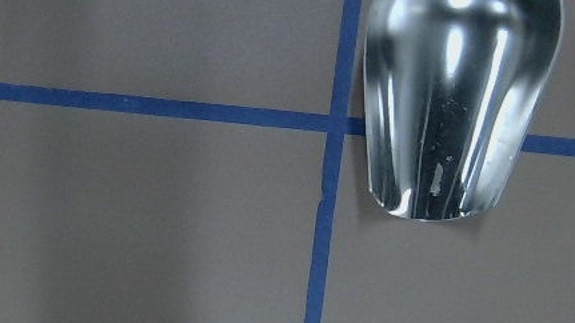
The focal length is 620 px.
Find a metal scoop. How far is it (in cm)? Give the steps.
Pixel: (459, 78)
Endpoints: (363, 76), (548, 76)
Apparent span = 548 − 363 = 185 px
Physical span ≈ 9.3 cm
Depth = focal length × physical span ÷ apparent span = 620 × 9.3 ÷ 185 = 31.2 cm
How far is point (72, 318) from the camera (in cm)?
37.3
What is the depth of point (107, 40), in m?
0.360
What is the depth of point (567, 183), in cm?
35.2
